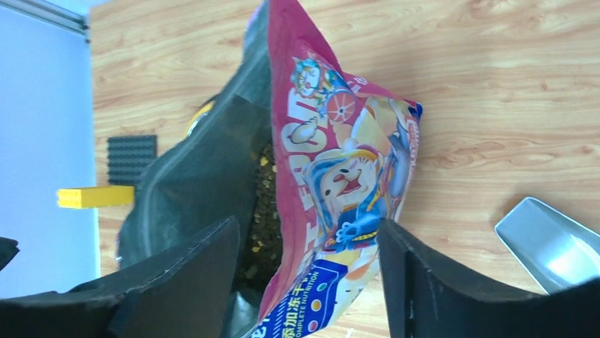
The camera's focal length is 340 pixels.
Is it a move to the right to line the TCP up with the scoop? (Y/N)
Y
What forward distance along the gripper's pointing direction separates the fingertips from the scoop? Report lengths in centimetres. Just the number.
9.6
